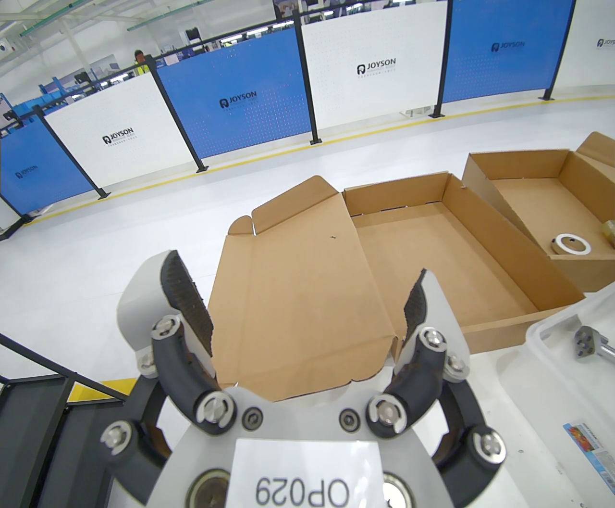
**Question:** Which of these two is further from the camera: pixel column 74, row 446, pixel column 186, row 75? Answer in a sentence.
**Answer:** That would be pixel column 186, row 75.

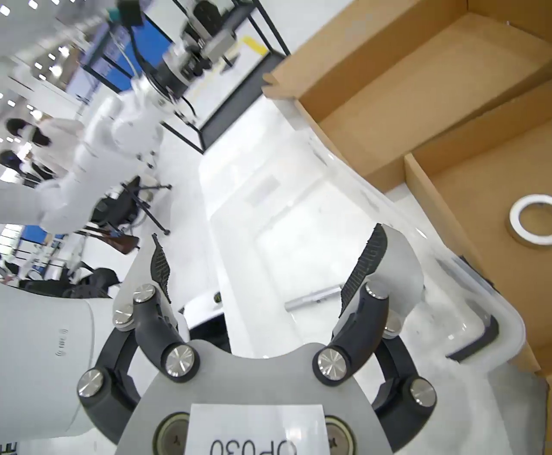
**Question:** Which of these two is further from the camera: the rod at column 312, row 297, pixel column 98, row 295? Answer in a sentence.
**Answer:** That would be pixel column 98, row 295.

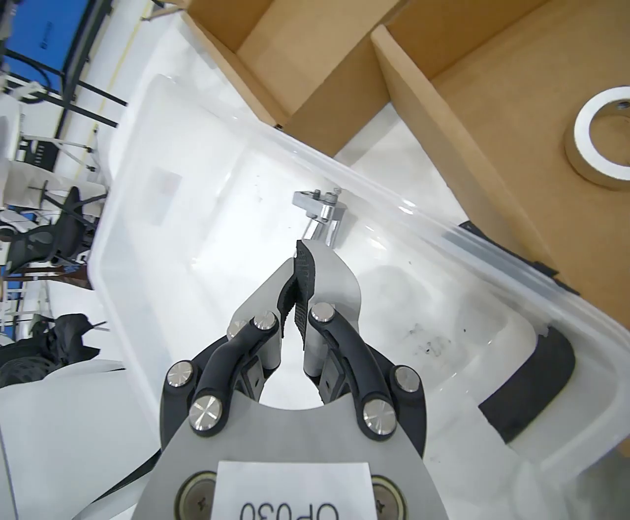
**Question:** Which of these two is further from the camera: pixel column 521, row 488, pixel column 278, row 389? Answer in a sentence.
**Answer:** That would be pixel column 278, row 389.

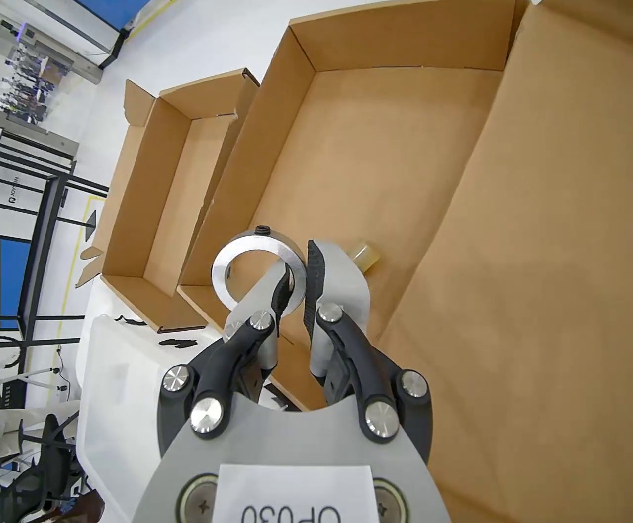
**Question:** Which of these two is further from the camera: pixel column 561, row 187, the small pale cylinder at column 364, row 255? Answer in a sentence.
**Answer:** That would be the small pale cylinder at column 364, row 255.

